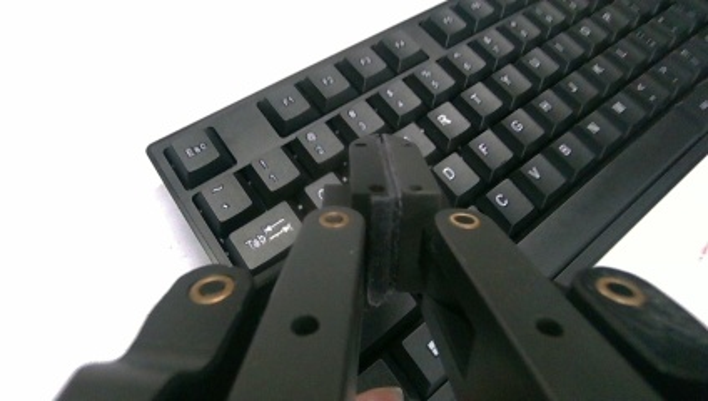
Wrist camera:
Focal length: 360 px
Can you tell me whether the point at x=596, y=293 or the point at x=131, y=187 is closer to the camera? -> the point at x=596, y=293
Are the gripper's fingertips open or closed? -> The gripper's fingertips are closed, or nearly so, with their tips together.
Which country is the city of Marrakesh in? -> Marrakesh is in Morocco.
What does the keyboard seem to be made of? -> The keyboard seems to be made of black plastic.
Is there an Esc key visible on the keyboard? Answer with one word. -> Yes
